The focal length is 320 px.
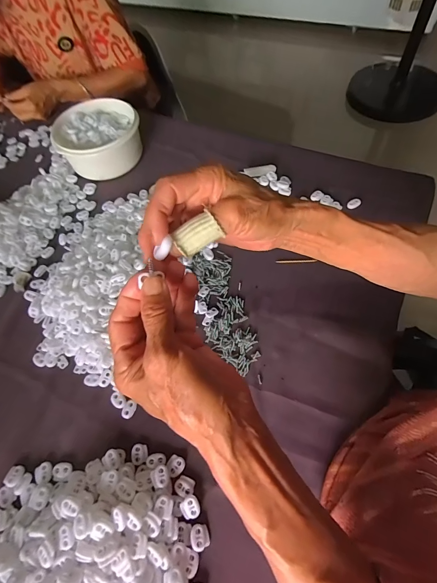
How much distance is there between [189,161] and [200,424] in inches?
22.39

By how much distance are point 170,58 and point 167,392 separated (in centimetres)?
240.4

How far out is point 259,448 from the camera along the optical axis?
20.6 cm

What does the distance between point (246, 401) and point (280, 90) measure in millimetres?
2343

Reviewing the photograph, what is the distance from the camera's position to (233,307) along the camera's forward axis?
46.1 centimetres

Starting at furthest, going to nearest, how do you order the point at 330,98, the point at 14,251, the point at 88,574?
the point at 330,98, the point at 14,251, the point at 88,574

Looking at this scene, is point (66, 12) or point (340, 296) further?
point (66, 12)

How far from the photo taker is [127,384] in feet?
0.672

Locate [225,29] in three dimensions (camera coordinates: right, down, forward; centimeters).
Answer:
(4.2, -153.8, 184.9)

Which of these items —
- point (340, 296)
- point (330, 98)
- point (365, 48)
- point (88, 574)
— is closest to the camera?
point (88, 574)

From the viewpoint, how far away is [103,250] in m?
0.496

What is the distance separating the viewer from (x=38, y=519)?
341 mm

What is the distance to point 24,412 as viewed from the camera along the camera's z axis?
41.7 centimetres

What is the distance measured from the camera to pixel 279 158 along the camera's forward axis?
596 mm

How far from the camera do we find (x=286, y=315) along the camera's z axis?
450mm

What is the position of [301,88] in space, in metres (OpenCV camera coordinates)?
(0.527, -1.292, 2.007)

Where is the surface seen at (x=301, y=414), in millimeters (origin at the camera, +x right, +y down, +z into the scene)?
(100, 148, 386)

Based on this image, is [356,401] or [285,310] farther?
[285,310]

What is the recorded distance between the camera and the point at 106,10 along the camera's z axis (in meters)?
0.645

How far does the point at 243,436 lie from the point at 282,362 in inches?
9.02

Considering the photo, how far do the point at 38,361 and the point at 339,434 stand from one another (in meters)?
0.400

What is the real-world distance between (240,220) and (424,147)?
4.935 feet

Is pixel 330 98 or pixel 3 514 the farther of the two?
pixel 330 98
